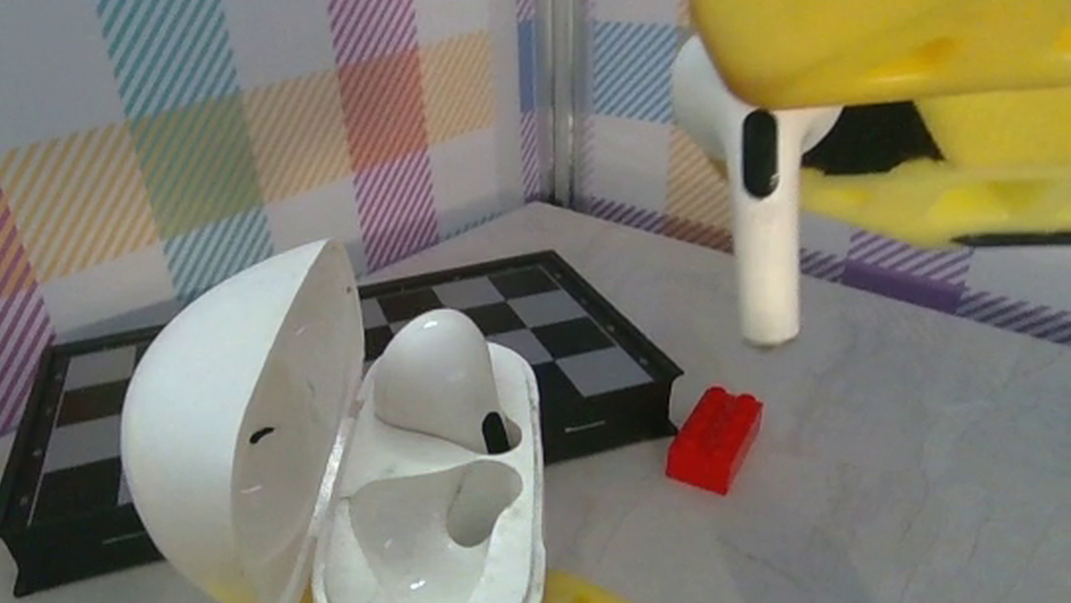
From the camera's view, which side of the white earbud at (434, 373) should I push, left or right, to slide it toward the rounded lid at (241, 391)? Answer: right
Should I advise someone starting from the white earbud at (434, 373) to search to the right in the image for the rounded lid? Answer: no
